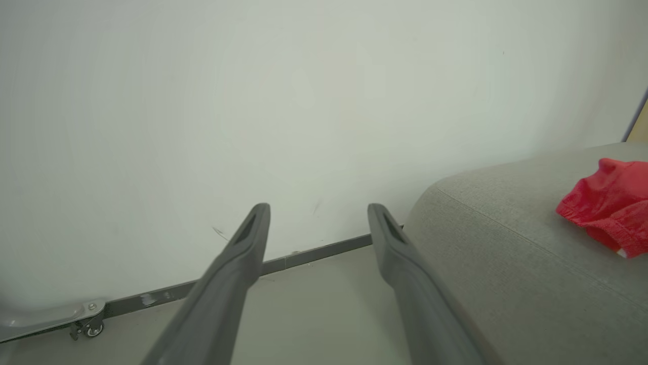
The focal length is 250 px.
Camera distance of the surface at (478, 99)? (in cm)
76 centimetres
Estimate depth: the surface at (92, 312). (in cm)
54 centimetres
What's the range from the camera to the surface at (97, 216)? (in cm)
51 centimetres
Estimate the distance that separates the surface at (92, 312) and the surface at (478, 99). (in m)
1.19 metres
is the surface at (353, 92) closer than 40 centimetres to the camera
No
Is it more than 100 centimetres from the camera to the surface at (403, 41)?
No
